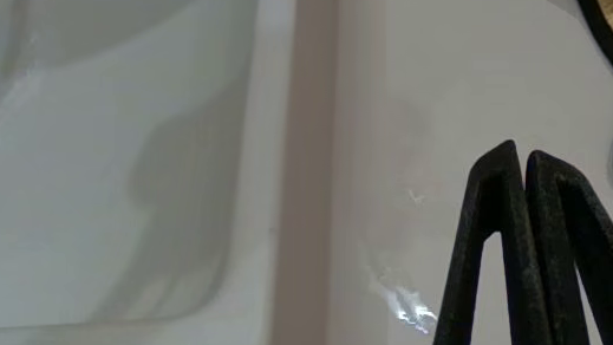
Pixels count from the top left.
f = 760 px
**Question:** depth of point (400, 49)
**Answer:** Roughly 343 millimetres from the viewpoint.

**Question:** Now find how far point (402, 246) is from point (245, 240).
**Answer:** I'd say 72 millimetres.

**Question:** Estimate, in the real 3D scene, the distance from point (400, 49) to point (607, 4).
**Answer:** I get 95 millimetres.

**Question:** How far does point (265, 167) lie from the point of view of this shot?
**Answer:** 252 millimetres or so.

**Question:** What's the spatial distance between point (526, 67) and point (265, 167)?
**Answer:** approx 136 millimetres

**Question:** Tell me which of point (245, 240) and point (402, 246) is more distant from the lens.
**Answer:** The farther one is point (402, 246).

